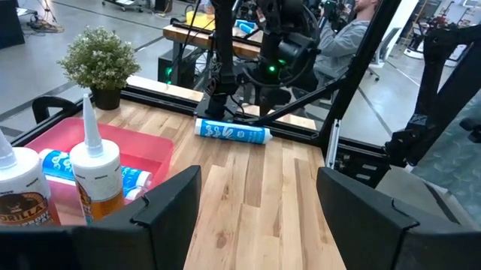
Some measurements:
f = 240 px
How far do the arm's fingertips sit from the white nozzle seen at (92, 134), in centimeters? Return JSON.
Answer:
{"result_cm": 22.0}
